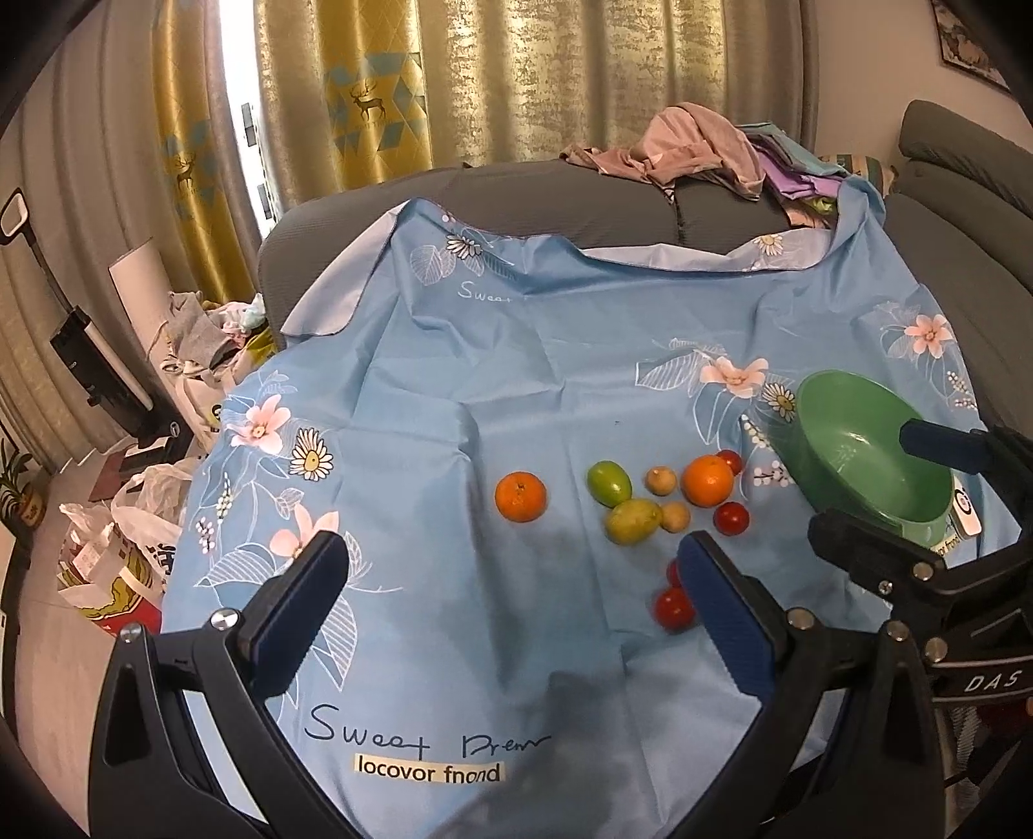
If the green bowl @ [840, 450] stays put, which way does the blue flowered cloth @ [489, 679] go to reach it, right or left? right
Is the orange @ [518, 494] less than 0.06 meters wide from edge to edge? yes
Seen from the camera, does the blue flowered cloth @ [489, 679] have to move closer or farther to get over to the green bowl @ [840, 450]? farther
